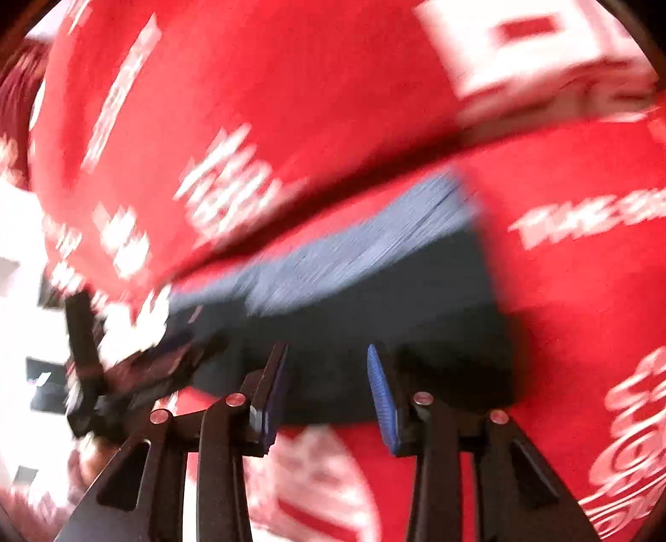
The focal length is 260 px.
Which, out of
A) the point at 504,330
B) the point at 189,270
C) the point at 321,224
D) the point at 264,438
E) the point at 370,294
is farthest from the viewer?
the point at 189,270

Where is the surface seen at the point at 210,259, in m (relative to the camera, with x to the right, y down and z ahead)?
(-0.190, -0.020, 0.375)

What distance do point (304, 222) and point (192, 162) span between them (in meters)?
0.155

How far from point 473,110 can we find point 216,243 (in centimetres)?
34.9

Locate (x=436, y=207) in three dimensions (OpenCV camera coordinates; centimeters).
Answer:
(8.1, -5.0, 18.8)

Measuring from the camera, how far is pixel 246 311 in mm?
264

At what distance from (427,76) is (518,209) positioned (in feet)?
0.404

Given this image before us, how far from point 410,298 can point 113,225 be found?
0.528 meters

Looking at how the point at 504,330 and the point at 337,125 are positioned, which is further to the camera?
the point at 337,125

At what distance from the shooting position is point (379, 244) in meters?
0.205

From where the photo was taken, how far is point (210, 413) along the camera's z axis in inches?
2.61

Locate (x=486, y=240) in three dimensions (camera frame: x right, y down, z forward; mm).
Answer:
(108, -22, 162)

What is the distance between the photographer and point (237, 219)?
0.995 ft

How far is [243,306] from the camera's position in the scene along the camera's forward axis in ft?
0.887

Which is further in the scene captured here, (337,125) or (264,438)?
(337,125)

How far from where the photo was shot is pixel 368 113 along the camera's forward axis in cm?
18.8

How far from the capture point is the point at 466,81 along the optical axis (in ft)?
0.487

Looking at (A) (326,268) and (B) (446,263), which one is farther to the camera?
(A) (326,268)

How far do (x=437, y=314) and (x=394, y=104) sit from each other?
6.53 inches

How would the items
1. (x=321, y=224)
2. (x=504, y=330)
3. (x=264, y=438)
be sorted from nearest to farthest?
(x=264, y=438) < (x=504, y=330) < (x=321, y=224)

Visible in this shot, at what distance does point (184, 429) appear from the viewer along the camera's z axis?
2.48 inches

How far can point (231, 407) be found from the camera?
7.1 cm

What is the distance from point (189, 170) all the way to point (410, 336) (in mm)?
295
